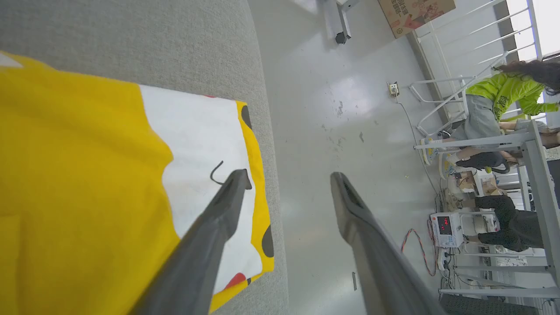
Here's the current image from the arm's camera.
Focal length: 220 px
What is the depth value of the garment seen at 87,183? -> Approximately 10.4 cm.
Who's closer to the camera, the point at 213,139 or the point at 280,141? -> The point at 213,139.
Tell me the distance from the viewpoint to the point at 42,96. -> Approximately 9.2 cm.
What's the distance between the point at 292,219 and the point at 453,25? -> Approximately 295.4 cm.
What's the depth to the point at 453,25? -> Approximately 232.6 cm.
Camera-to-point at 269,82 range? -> Approximately 84.0 cm.
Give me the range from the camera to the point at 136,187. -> Approximately 12.4 cm.
